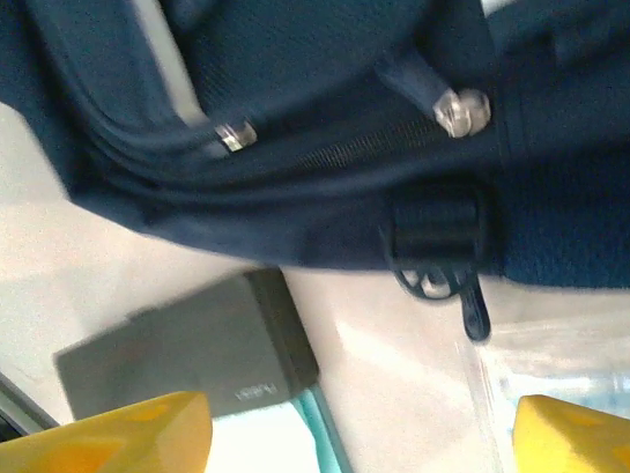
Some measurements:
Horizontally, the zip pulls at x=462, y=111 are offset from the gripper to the right.
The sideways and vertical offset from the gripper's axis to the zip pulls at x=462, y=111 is 3.2 cm right and 4.7 cm up.
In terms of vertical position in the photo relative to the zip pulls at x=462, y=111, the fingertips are further down.
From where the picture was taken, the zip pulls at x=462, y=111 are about 14.5 cm away.
